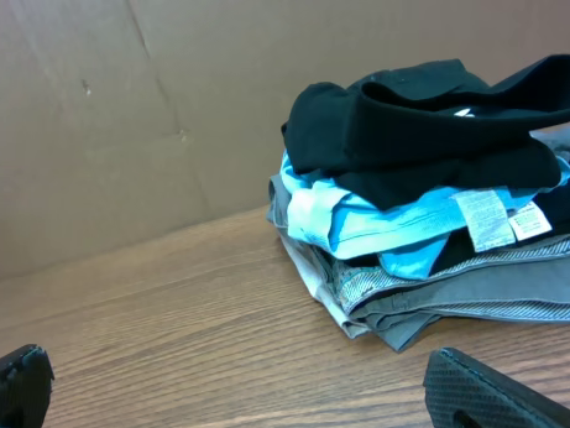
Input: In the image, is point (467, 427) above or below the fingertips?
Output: Point (467, 427) appears below the fingertips in the image.
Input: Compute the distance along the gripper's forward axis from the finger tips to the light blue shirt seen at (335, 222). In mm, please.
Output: About 211 mm along the axis.
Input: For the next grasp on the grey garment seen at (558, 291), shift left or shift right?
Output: Should be right.
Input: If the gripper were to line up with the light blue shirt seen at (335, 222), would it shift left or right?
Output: Looks like right.
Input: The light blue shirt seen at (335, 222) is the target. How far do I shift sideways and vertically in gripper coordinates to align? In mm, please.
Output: You'd move 74 mm to the right and 58 mm down.
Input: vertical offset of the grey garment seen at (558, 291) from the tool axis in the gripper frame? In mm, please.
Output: The gripper's vertical error to the grey garment seen at (558, 291), expressed in its own frame, is 93 mm down.
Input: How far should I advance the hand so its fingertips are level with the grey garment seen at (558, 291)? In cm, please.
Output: Still 16.8 cm.
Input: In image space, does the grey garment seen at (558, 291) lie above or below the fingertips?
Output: In the photo, the grey garment seen at (558, 291) is above the fingertips.
